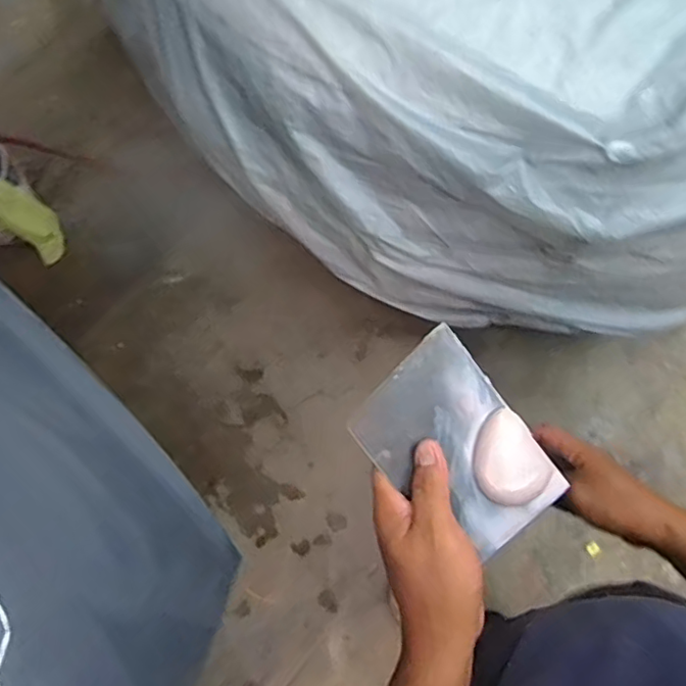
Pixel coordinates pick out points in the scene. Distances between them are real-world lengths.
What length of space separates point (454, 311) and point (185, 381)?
2.553ft

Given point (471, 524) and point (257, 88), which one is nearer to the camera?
point (471, 524)

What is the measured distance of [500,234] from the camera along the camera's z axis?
42.90 inches

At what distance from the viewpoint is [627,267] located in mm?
1107

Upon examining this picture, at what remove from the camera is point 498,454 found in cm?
42.1

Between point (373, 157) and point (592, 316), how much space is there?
21.71 inches

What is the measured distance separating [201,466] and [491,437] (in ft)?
4.326

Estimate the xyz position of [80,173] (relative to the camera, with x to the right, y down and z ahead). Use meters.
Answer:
(-0.848, -0.548, 1.997)

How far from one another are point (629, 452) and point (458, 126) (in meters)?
1.021

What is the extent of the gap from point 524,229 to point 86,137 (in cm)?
159.2

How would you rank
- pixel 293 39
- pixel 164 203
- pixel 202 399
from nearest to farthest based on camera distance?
pixel 293 39, pixel 202 399, pixel 164 203

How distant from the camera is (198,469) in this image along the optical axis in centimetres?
162.2

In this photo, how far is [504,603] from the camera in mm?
1491

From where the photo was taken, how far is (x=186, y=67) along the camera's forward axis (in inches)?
49.93

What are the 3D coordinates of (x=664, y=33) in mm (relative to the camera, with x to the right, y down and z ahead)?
(472, -456, 911)

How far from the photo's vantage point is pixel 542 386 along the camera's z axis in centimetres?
163.2

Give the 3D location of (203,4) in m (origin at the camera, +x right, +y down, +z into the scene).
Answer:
(-0.256, -0.622, 1.138)

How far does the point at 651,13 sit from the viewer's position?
36.10 inches

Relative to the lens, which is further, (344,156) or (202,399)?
(202,399)

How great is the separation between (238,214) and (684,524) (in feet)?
5.189

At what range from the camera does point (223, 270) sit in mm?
1826

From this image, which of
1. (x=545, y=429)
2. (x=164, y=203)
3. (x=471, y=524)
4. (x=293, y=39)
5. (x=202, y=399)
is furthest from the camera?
(x=164, y=203)

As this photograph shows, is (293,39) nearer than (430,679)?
No
